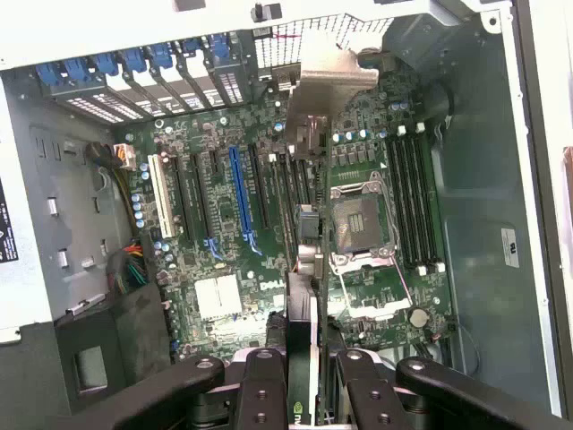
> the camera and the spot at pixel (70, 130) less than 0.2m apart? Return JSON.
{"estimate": false}
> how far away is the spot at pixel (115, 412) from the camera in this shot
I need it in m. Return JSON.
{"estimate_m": 0.08}
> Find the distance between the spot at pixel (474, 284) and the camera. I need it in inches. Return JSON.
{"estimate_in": 13}
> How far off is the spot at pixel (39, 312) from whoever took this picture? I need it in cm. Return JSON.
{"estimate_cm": 24}
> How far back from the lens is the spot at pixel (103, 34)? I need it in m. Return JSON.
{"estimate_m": 0.22}
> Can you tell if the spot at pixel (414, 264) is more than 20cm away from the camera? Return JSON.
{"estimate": true}
